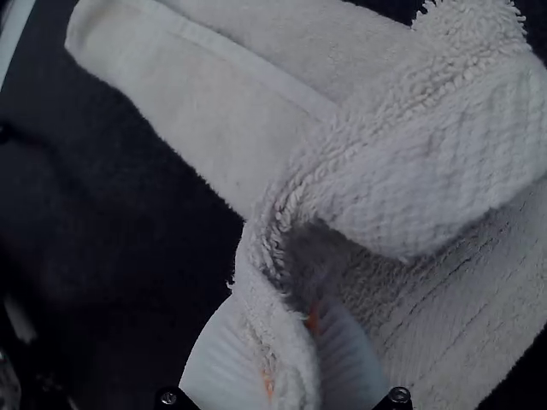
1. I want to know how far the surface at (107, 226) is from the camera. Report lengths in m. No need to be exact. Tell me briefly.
0.30 metres or so.
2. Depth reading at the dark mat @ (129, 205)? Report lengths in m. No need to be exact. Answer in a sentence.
I'd say 0.28 metres.
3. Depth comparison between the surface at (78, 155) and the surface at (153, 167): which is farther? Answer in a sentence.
The farther one is the surface at (78, 155).
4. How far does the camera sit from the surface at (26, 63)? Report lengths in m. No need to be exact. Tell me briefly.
0.43 metres.
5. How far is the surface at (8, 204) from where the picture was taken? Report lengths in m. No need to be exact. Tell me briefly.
Depth: 0.43 metres.
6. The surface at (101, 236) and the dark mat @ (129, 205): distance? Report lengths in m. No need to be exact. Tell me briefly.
About 0.04 metres.
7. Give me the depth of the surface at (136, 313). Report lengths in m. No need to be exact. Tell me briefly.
Depth: 0.27 metres.
